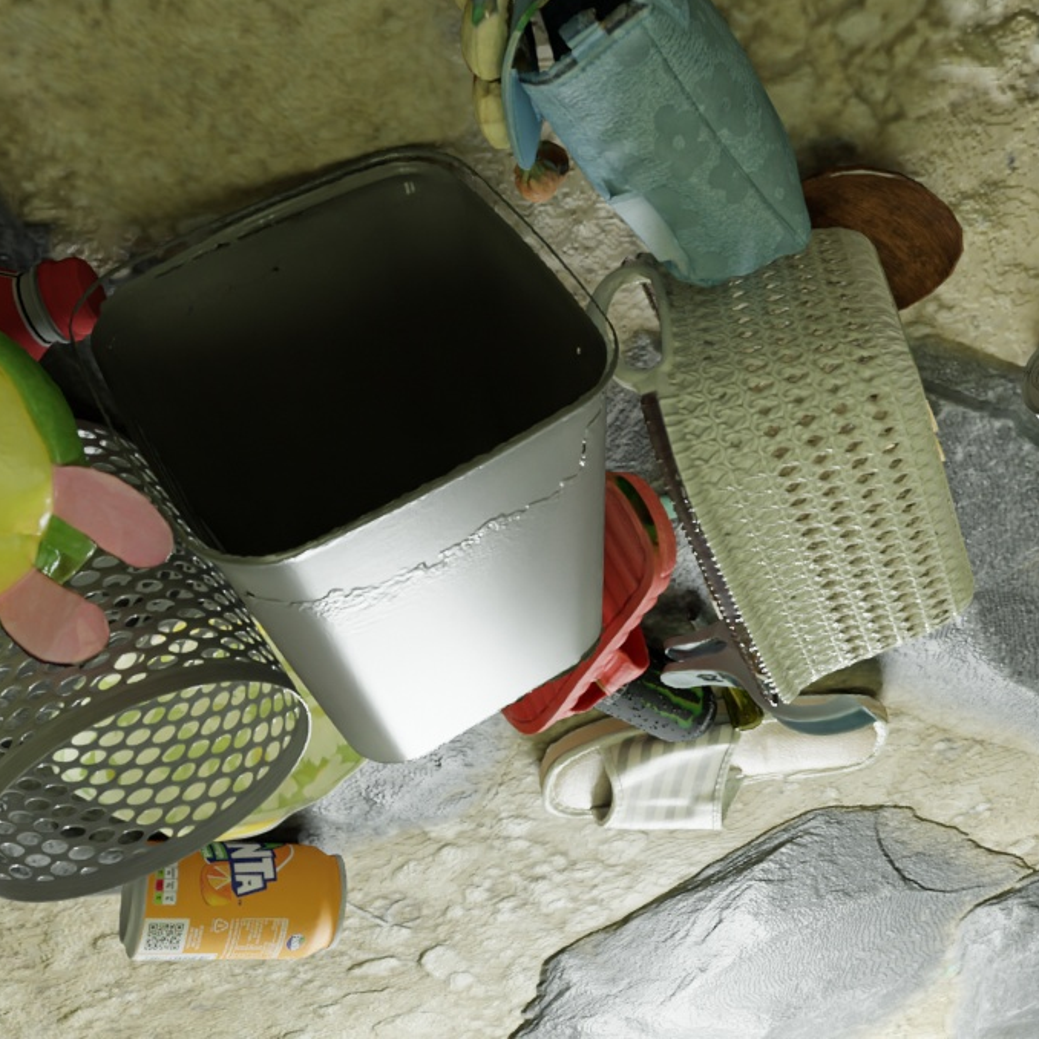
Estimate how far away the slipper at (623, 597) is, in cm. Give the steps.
Edges: (643, 478), (530, 735)
Actual size across the view ≈ 16.6 cm
Apparent size = sqrt((643 - 530)^2 + (735 - 478)^2) = 281 px
Focal length ≈ 1410 px
Distance = focal length * actual size / apparent size = 1410 * 16.6 / 281 = 83.3 cm
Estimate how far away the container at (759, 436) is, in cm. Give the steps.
Edges: (642, 256), (793, 701)
Actual size across the view ≈ 24.5 cm
Apparent size = sqrt((793 - 642)^2 + (701 - 256)^2) = 470 px
Distance = focal length * actual size / apparent size = 1410 * 24.5 / 470 = 73.5 cm
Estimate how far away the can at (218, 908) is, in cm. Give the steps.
Edges: (121, 901), (344, 901)
Actual size across the view ≈ 15.6 cm
Apparent size = 344 - 121 = 223 px
Distance = focal length * actual size / apparent size = 1410 * 15.6 / 223 = 98.6 cm
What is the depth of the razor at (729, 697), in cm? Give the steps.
Edges: (695, 620), (753, 729)
Actual size across the view ≈ 8.6 cm
Apparent size = sqrt((753 - 695)^2 + (729 - 620)^2) = 123 px
Distance = focal length * actual size / apparent size = 1410 * 8.6 / 123 = 98.6 cm
